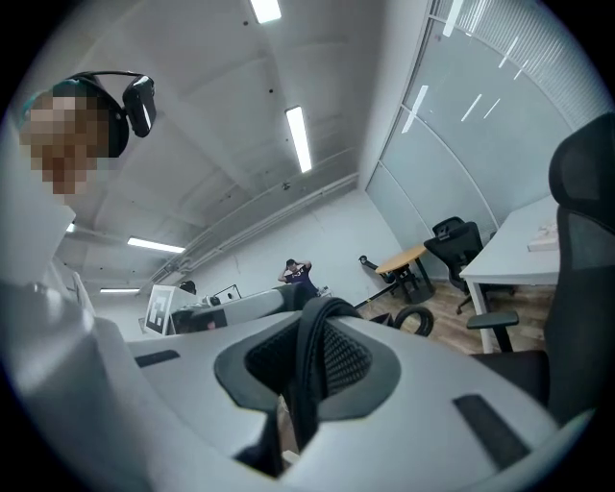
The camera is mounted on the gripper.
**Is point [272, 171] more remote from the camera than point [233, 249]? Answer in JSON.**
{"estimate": false}

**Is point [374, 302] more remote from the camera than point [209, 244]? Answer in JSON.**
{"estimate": false}

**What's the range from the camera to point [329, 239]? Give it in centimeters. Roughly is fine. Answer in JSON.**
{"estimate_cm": 340}

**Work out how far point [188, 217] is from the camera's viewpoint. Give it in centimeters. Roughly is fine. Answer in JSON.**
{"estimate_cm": 279}

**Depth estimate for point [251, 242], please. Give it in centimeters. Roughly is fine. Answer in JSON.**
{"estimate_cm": 365}

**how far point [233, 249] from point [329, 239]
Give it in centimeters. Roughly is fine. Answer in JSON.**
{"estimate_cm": 258}

